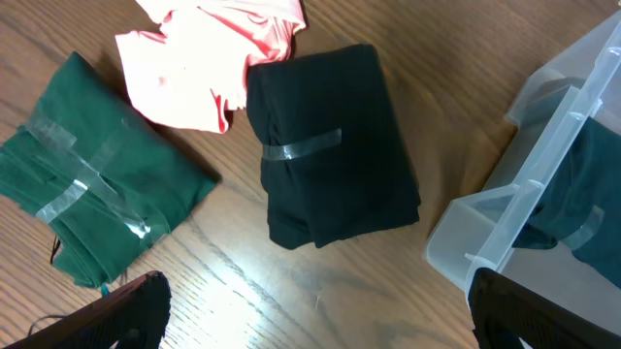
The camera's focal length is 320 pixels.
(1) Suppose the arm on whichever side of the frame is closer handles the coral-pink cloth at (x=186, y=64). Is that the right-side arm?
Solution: no
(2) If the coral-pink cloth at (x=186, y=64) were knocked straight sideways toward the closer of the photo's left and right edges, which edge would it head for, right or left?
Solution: left
